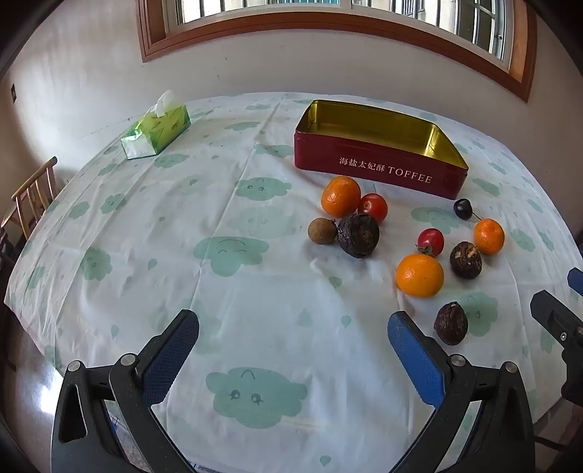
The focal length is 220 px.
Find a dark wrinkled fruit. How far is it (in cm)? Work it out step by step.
Position in the image: (357, 230)
Opposite edges: (358, 214), (358, 258)
Size in pixels = 258 − 214 = 44 px
Physical size ≈ 3.7 cm
Depth = focal length × physical size / size in pixels = 220 × 3.7 / 44 = 18.5 cm
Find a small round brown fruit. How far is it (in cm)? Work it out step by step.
Position in the image: (323, 230)
Opposite edges: (307, 231), (336, 231)
Size in pixels = 336 − 307 = 29 px
Physical size ≈ 2.5 cm
Depth = focal length × physical size / size in pixels = 220 × 2.5 / 29 = 19.0 cm
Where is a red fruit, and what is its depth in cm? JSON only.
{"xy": [430, 242], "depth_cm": 17.9}
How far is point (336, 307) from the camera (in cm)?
16.5
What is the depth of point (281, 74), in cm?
59.0
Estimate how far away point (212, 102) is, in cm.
52.6
